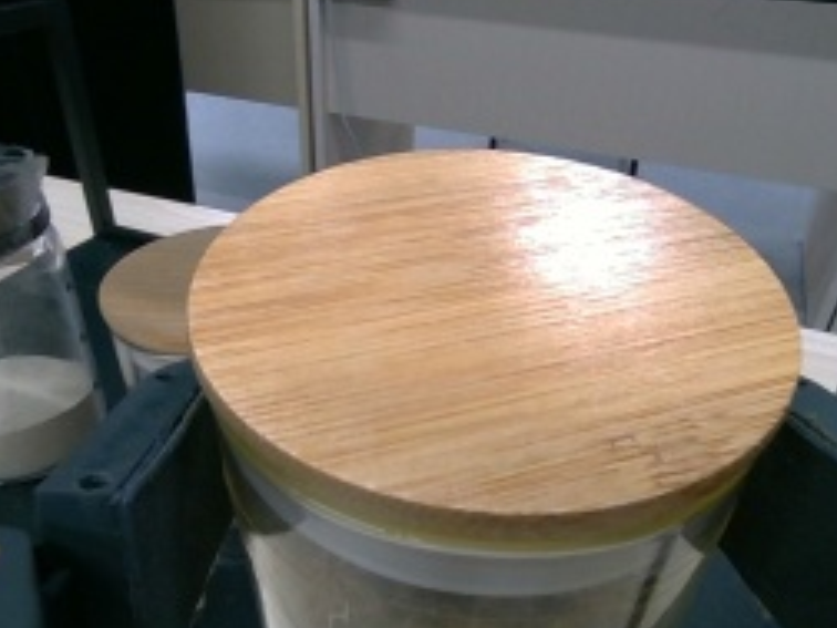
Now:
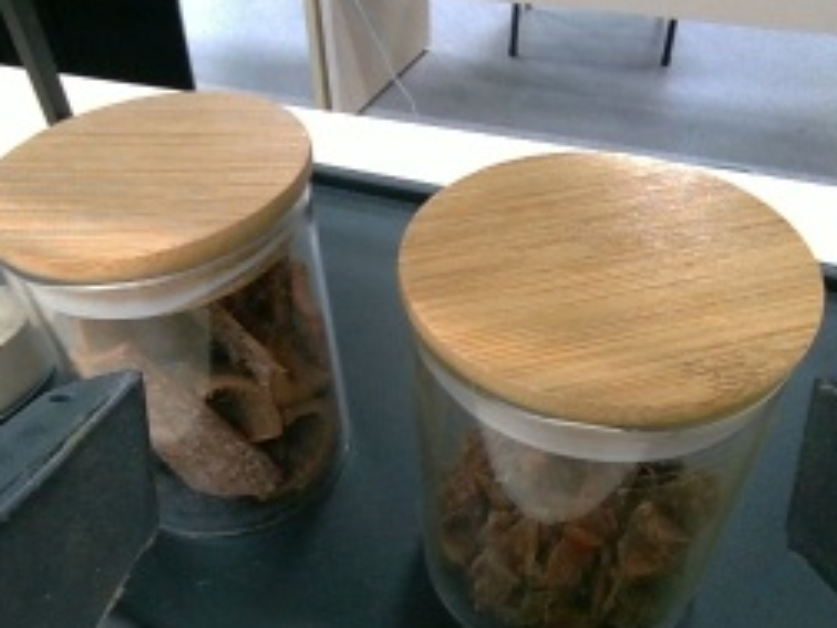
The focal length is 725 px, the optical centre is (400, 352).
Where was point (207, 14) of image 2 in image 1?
[205, 129]
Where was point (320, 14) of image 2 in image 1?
[314, 137]
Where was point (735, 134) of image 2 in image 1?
hidden
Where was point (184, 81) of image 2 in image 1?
[187, 193]
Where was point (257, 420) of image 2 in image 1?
hidden
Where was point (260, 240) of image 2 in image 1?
hidden
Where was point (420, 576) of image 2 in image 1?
hidden
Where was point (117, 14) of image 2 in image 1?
[129, 127]
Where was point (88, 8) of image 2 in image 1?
[103, 120]
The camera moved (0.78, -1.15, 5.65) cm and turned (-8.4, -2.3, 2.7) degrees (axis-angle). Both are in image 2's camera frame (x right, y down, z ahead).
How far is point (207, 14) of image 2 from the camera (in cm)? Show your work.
In image 1: (205, 129)
Lens distortion: small
Corrected for the turn = (205, 129) rotated by (8.4, 2.3, -2.7) degrees = (212, 19)
Parallax in x = 212 - 207 = 5 px, too small to triangulate
Depth ≈ 238.2 cm
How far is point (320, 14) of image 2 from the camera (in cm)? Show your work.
In image 1: (314, 137)
Lens distortion: small
Corrected for the turn = (314, 137) rotated by (8.4, 2.3, -2.7) degrees = (326, 20)
Parallax in x = 326 - 320 = 6 px, too small to triangulate
Depth ≈ 155.2 cm
